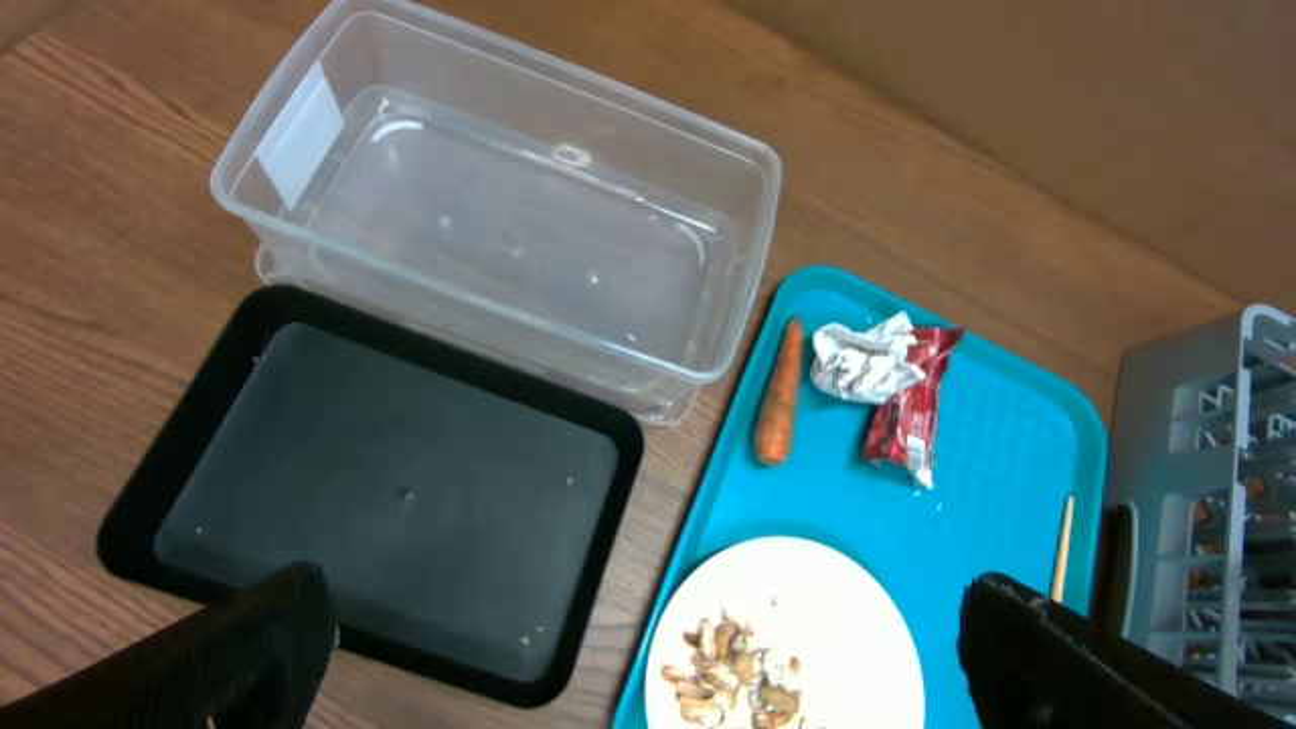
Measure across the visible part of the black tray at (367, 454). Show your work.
Physical size ≈ 27.4 cm
Edges: (169, 419), (604, 561)
Apparent size = √((604 − 169)² + (561 − 419)²) = 458 px
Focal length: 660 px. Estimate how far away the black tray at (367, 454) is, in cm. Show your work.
Depth = focal length × physical size / apparent size = 660 × 27.4 / 458 = 39.5 cm
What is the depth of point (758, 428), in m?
0.477
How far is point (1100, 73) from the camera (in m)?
0.538
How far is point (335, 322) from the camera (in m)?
0.444
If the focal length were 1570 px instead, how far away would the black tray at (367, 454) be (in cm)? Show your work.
Depth = focal length × physical size / apparent size = 1570 × 27.4 / 458 = 93.9 cm
